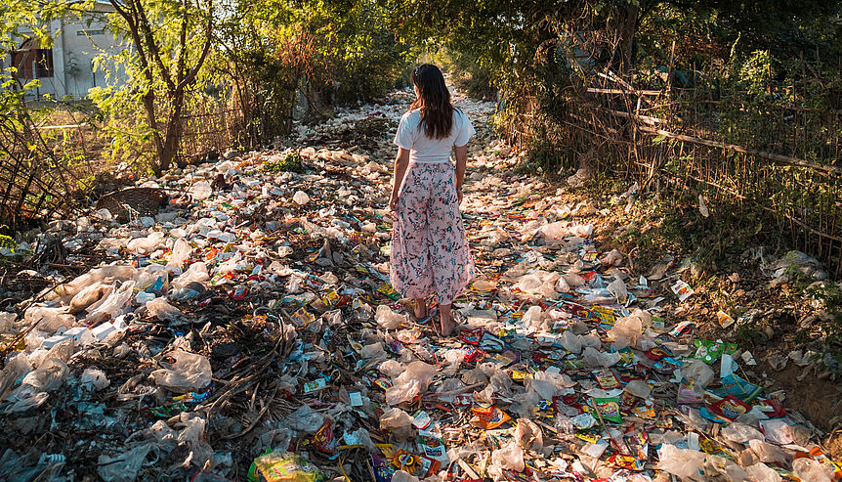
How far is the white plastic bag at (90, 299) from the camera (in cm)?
327.9
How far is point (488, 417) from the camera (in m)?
2.811
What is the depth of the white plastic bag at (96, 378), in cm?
246.7
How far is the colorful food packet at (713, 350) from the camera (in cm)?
333.9
